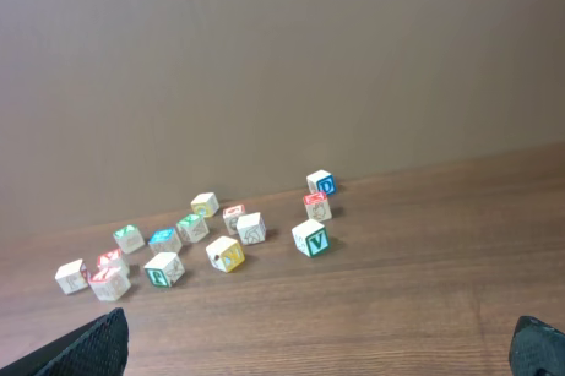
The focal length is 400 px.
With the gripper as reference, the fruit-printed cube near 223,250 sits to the left.
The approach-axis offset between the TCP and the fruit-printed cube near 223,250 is 12.6 in.
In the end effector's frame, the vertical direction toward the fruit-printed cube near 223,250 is down.
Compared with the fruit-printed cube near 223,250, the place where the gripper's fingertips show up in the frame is lower.
